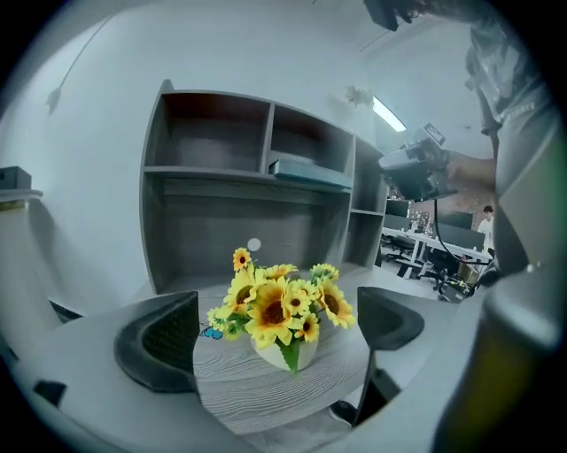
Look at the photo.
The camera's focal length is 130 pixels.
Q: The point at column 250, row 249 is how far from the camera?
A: 19.3 inches
